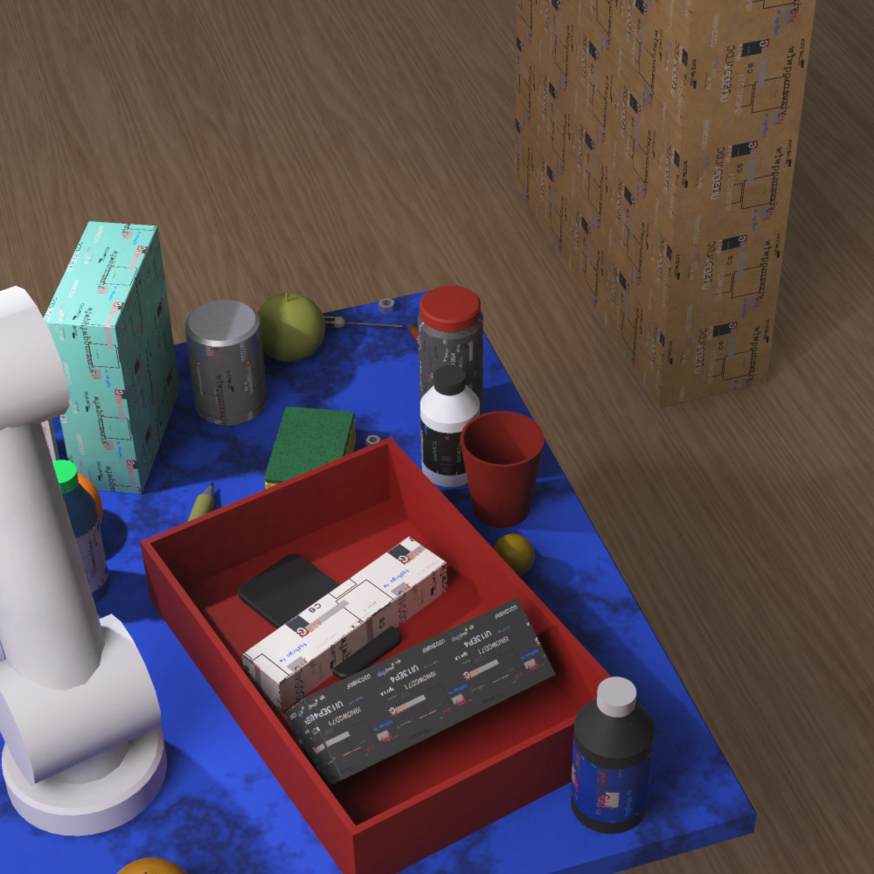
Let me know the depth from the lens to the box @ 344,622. From the lens, the box @ 344,622 is about 5.5 ft away.
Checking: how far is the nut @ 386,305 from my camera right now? The image puts the nut @ 386,305 at a depth of 6.8 ft.
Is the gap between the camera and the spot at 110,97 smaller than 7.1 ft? nope
